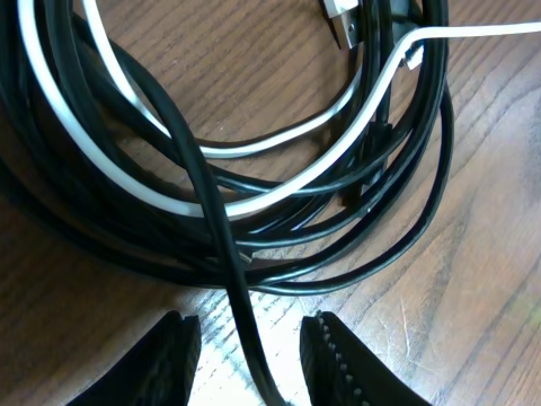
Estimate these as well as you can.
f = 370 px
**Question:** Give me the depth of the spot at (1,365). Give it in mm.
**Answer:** 90 millimeters

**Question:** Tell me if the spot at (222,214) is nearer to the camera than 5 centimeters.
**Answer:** no

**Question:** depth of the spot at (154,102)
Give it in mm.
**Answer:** 89 millimeters

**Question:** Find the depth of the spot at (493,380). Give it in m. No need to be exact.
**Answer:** 0.19 meters

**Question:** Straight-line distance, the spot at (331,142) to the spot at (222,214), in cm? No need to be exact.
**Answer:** 7 centimeters

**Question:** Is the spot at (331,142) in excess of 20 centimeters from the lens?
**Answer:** no

